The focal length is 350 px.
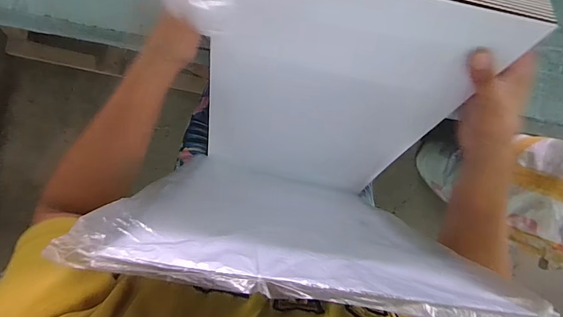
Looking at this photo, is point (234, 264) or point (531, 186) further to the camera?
point (531, 186)

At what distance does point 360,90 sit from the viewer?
415 millimetres

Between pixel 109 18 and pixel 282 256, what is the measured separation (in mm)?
348

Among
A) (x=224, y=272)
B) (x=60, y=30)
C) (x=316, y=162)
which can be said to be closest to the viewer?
(x=224, y=272)

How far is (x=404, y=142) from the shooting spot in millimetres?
437

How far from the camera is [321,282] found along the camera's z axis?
20.1 cm

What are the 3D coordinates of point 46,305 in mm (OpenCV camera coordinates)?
(-156, 97, 233)

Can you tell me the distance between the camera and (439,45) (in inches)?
13.66

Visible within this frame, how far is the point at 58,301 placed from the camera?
0.784 feet

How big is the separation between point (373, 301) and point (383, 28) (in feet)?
0.929

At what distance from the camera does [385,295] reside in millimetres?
200

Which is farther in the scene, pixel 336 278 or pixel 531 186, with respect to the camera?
pixel 531 186

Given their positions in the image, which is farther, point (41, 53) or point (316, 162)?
point (41, 53)

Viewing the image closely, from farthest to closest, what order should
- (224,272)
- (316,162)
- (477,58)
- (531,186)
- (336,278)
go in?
(531,186) → (316,162) → (477,58) → (336,278) → (224,272)

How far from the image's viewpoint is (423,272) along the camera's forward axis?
0.266 meters

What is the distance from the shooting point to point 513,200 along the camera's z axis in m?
0.950

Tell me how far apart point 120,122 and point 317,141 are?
26.3cm

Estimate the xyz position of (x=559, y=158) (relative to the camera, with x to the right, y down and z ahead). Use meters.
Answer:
(0.716, -0.003, 0.922)

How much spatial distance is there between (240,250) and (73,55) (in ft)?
3.430

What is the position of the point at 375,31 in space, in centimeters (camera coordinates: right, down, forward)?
(10.2, -13.8, 37.2)

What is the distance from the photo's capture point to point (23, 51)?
0.962 meters

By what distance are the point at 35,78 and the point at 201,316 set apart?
1297 mm

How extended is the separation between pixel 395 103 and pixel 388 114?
19 millimetres
